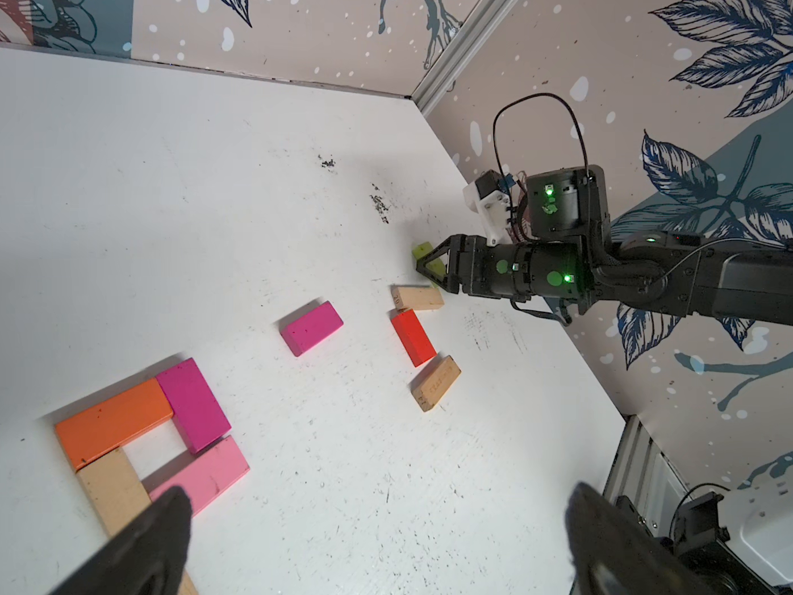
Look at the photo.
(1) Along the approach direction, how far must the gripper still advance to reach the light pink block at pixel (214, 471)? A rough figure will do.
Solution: Approx. 12 cm.
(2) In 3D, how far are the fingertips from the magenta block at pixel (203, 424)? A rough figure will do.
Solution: Estimated at 23 cm.
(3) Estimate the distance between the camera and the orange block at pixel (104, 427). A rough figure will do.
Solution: About 24 cm from the camera.
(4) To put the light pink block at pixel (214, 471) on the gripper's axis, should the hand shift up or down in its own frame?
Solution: Shift down.
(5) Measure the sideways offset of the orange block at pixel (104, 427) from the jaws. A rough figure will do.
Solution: Best guess: 17 cm to the left.
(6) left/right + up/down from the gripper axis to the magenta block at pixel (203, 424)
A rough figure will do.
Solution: You'd move 13 cm to the left and 12 cm down.
